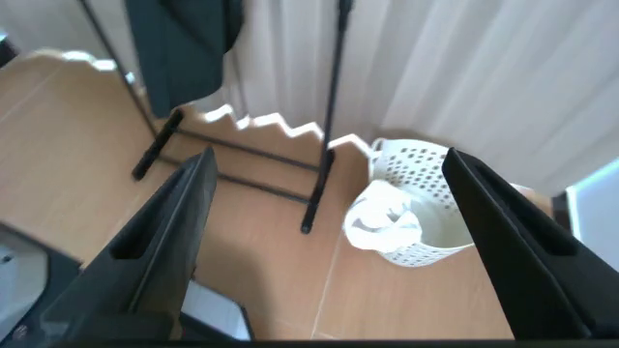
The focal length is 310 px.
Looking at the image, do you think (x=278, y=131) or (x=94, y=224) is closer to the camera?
(x=94, y=224)

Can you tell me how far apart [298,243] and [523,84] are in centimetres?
95.8

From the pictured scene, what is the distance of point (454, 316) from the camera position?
1116mm

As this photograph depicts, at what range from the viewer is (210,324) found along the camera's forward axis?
0.808 m

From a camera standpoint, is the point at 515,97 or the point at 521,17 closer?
the point at 521,17

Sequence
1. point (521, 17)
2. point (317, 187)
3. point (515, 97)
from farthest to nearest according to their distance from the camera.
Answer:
point (317, 187), point (515, 97), point (521, 17)

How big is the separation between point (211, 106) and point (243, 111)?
0.563ft

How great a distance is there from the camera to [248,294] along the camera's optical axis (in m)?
1.120

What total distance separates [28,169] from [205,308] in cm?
115.6

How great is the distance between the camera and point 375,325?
1.087 metres

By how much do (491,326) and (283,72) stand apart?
1.224 meters

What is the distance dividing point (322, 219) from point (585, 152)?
103.5 centimetres

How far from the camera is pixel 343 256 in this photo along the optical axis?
121.7 centimetres

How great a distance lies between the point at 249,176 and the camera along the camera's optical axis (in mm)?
1387

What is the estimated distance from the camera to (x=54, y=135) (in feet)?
4.804

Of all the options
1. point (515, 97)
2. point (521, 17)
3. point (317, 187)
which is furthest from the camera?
point (317, 187)

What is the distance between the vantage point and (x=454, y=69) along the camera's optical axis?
1016 mm

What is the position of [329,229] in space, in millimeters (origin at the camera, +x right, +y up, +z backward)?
(88, -222, -1276)

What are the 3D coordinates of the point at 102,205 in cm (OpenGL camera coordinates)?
(-85.4, -12.5, -127.6)

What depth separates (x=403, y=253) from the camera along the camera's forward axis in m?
1.042

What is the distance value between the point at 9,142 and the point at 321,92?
1467mm

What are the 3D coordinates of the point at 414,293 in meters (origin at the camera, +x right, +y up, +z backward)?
(0.396, -0.440, -1.152)
